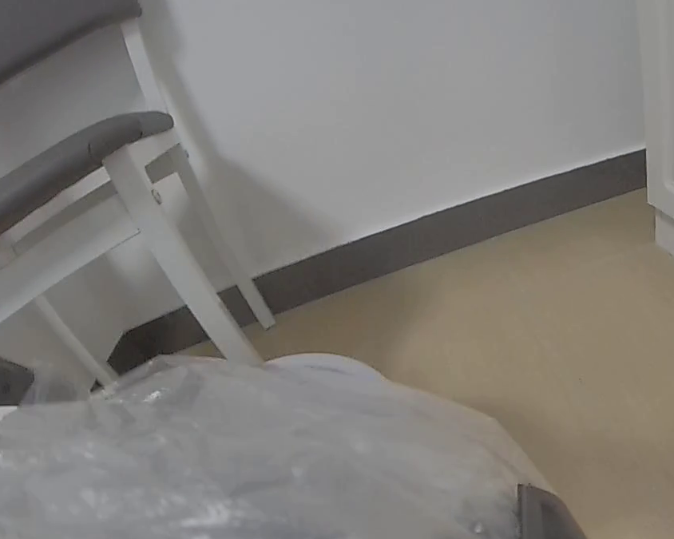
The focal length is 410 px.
How far is the surface at 360,161 from where the picture was taken? Report lengths in cm.
Estimated at 74.8 cm.
How far is the surface at 564,247 from where the picture was taken? Report lengths in cm.
Estimated at 67.6 cm.
How far is the surface at 323,164 from where the picture was taken? Report lengths in cm.
Estimated at 75.3 cm.
How far is the surface at 369,30 from where the picture was taken? Report lengths in cm.
Estimated at 63.5 cm.
